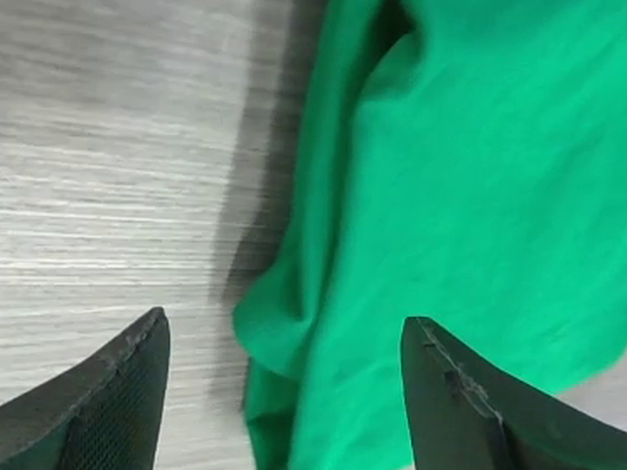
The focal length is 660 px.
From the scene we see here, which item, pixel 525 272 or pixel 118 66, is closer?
pixel 118 66

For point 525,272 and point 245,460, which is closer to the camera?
point 525,272

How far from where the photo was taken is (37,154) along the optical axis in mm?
179

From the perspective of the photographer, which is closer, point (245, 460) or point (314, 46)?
point (314, 46)

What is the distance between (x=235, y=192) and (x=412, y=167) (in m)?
0.059

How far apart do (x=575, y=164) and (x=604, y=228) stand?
0.137 ft

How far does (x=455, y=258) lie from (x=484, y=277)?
0.022 meters

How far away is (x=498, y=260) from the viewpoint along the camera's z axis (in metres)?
0.249

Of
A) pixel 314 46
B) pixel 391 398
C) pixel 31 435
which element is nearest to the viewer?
pixel 31 435

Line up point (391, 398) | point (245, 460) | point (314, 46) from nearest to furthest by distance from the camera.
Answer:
1. point (314, 46)
2. point (391, 398)
3. point (245, 460)

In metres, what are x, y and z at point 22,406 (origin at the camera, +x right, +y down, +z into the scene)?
(-0.039, 0.023, 0.088)

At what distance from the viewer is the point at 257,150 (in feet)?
0.691

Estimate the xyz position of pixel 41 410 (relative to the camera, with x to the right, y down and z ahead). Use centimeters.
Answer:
(-3.6, 2.3, 8.7)

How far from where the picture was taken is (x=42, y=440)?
0.245ft

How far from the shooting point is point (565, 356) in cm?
31.9

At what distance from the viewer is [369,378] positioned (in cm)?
23.7

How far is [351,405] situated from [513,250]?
8.4cm

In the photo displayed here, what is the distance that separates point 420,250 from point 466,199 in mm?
23

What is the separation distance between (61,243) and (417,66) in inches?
4.51

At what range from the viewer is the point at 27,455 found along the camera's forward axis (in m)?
0.068

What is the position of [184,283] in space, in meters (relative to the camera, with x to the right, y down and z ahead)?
(-0.044, 0.017, 0.226)

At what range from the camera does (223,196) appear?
0.702 ft

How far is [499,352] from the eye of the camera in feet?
0.928
